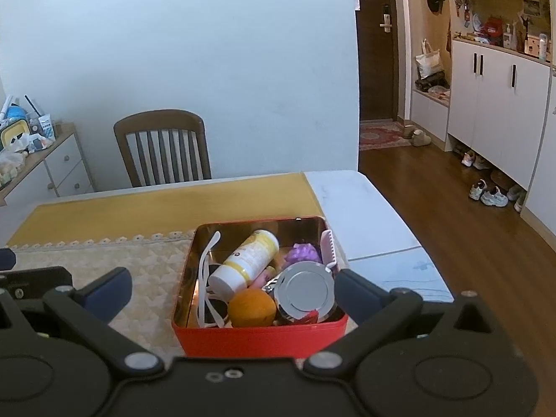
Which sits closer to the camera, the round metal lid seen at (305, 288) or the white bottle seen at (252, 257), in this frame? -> the round metal lid
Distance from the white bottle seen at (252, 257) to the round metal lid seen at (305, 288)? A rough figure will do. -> 8 cm
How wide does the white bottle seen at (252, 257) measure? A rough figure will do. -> 4 cm
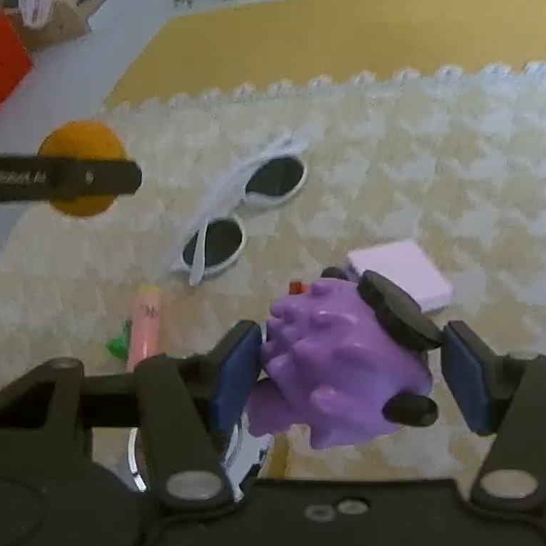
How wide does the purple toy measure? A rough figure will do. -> 5 cm
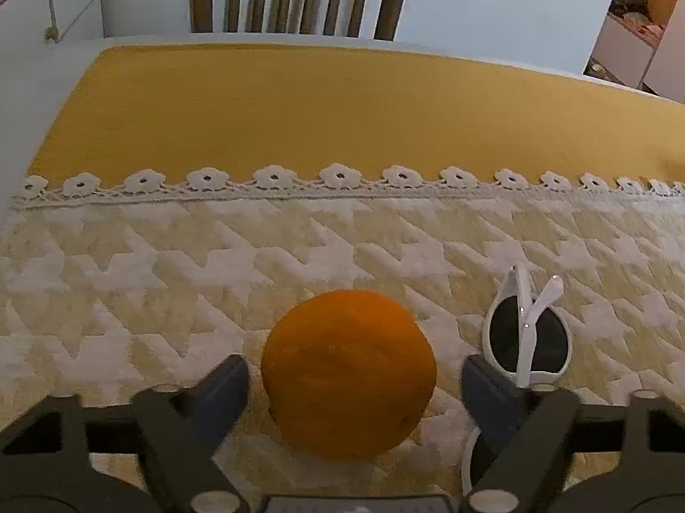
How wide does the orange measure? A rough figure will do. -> 5 cm
